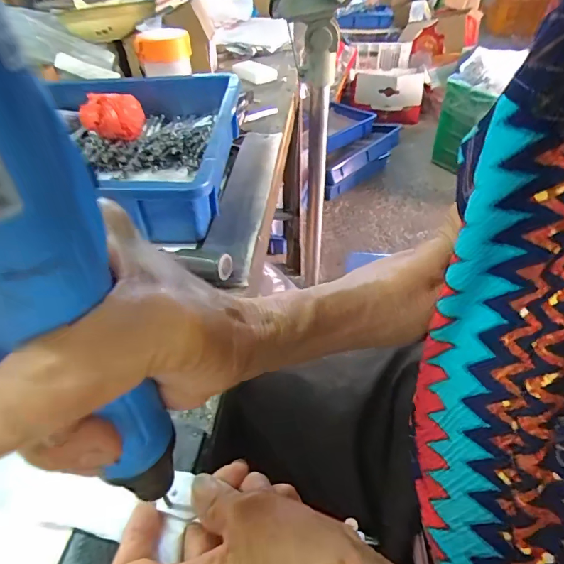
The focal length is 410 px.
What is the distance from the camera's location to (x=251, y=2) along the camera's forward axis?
1.54 metres

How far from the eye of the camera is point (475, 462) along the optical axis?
0.22 metres

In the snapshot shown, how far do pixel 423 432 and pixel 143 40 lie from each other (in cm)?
58.9

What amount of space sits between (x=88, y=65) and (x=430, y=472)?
897 millimetres

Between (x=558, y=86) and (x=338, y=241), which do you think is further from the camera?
(x=338, y=241)

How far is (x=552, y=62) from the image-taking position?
0.515 feet

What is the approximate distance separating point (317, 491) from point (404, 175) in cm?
181.9

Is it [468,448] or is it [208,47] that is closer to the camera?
[468,448]

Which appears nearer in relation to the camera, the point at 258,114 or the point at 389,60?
the point at 258,114

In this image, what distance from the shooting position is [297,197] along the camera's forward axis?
1258 mm

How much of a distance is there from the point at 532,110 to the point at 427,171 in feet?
6.31

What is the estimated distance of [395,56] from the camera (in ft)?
8.29

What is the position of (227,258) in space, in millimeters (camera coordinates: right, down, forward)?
(-47, -21, 359)

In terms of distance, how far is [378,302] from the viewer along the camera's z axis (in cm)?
22.6

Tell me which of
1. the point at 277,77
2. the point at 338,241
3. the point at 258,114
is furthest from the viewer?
the point at 338,241

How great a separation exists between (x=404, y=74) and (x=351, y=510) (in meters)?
2.52

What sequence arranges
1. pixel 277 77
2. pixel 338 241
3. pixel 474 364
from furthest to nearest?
pixel 338 241
pixel 277 77
pixel 474 364

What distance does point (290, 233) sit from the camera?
1345 mm

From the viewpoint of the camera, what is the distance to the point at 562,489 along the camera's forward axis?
0.18 m

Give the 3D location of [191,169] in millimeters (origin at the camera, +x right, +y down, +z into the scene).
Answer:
(-114, -142, 522)

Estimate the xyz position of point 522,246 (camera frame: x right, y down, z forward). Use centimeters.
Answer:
(11.2, -1.6, 19.3)

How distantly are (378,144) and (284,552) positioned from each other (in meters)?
1.83

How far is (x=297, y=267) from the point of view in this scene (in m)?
1.49
